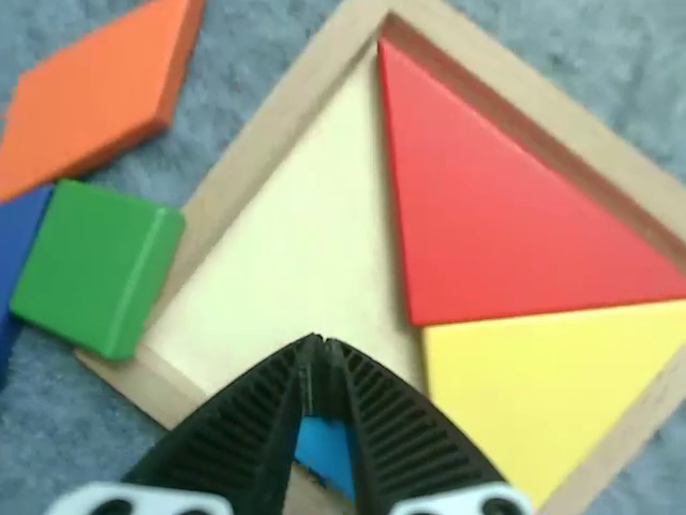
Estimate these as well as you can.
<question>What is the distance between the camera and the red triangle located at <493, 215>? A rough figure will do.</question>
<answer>111 millimeters</answer>
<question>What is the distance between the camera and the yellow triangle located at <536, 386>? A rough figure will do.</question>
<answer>112 millimeters</answer>
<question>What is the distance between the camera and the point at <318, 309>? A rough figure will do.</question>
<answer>119 millimeters</answer>
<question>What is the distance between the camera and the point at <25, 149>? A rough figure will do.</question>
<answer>113 millimeters</answer>
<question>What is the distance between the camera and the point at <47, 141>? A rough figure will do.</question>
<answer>113 millimeters</answer>
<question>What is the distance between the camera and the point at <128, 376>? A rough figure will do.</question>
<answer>115 millimeters</answer>
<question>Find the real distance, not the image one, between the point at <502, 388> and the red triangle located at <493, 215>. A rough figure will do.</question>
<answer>40 millimeters</answer>
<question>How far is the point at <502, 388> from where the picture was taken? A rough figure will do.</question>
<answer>112 millimeters</answer>
